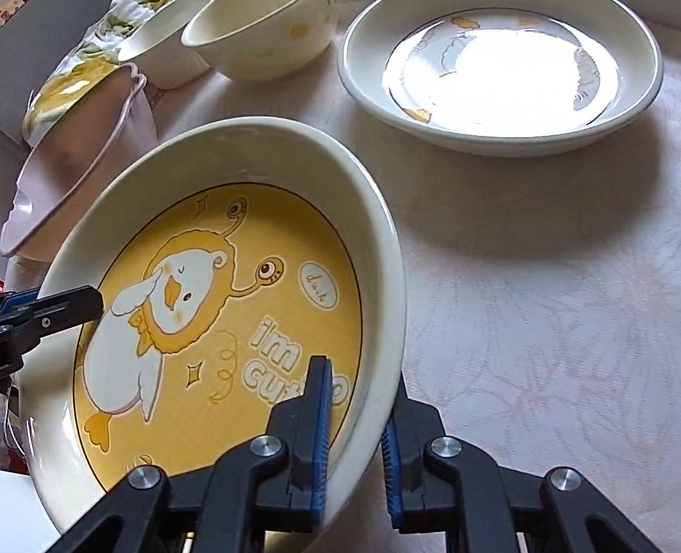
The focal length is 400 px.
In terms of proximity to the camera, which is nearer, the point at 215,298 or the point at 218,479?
the point at 218,479

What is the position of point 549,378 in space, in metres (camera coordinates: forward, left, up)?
(0.120, -0.073, -0.036)

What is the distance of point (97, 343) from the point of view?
174mm

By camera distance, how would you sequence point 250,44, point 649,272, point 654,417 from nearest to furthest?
point 654,417 → point 649,272 → point 250,44

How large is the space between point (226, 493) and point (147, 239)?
16.2 cm

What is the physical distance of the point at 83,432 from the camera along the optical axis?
0.506ft

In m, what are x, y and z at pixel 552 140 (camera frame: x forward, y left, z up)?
(0.124, -0.078, 0.050)

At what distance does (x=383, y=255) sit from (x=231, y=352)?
0.07 m

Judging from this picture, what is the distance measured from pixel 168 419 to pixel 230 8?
11.33 inches

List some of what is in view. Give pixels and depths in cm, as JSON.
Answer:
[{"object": "round table", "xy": [574, 345], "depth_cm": 12.1}, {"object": "yellow duck plate", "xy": [221, 321], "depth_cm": 15.4}]

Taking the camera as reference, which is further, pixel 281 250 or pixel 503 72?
pixel 503 72

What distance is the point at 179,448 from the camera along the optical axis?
138 millimetres

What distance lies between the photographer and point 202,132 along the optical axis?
0.550ft

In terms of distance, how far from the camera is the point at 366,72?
0.19 metres

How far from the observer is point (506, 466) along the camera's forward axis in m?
0.11

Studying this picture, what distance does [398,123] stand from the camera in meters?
0.15

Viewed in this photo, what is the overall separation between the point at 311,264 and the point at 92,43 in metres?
1.15

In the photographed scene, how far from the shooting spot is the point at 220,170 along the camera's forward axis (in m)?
0.18
